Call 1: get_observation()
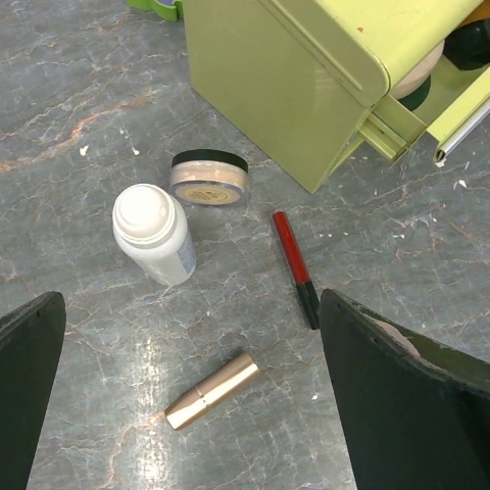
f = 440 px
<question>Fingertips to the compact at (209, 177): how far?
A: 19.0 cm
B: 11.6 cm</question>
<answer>A</answer>
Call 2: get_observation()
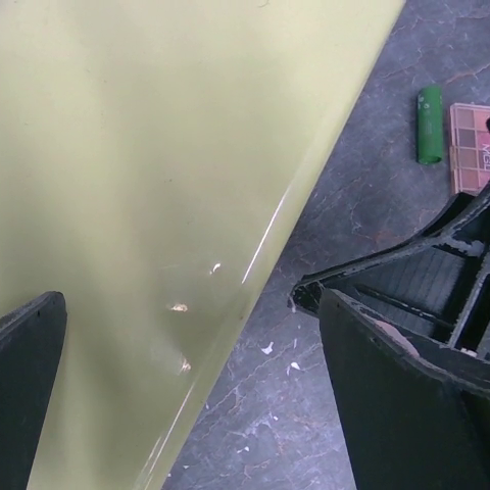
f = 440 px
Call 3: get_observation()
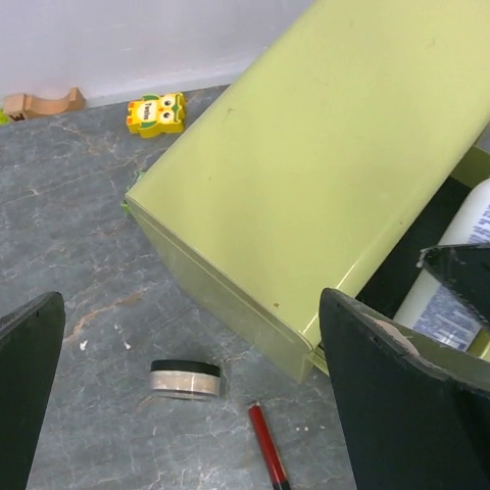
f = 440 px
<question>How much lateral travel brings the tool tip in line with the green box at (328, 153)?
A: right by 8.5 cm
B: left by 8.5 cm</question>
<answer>A</answer>
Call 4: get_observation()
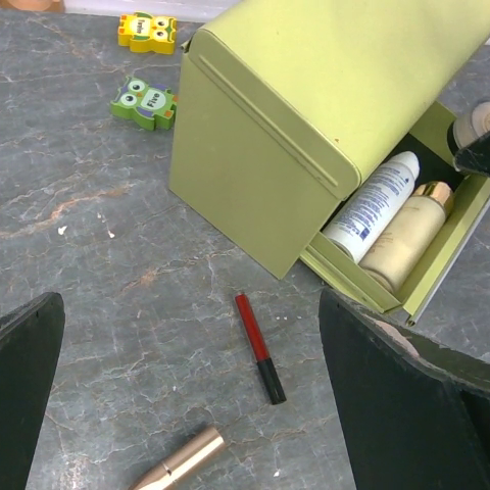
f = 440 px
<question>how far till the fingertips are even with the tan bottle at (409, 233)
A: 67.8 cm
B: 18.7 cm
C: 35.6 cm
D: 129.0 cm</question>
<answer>B</answer>
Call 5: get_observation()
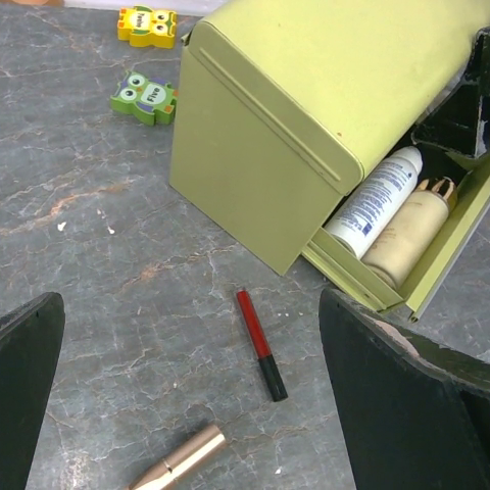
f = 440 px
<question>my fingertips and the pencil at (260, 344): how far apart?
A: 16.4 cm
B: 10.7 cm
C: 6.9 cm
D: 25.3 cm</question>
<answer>D</answer>
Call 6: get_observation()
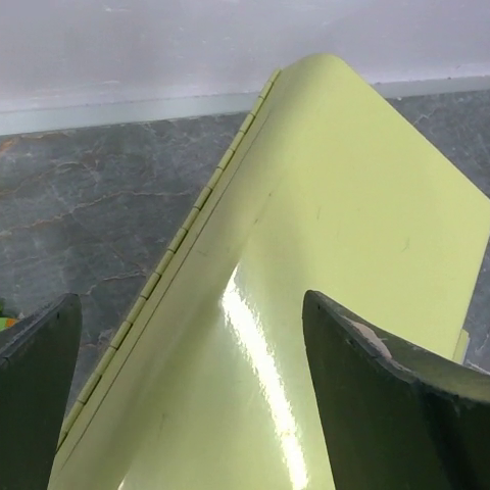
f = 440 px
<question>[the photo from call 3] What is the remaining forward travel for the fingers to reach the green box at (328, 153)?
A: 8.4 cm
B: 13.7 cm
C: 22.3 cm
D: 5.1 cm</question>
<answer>B</answer>
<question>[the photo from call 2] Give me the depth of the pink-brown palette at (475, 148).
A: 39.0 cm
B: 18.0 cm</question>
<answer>A</answer>
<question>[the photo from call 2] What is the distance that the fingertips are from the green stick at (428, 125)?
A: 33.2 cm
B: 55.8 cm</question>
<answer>A</answer>
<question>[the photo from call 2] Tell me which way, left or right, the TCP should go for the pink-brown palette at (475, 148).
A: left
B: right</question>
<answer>B</answer>
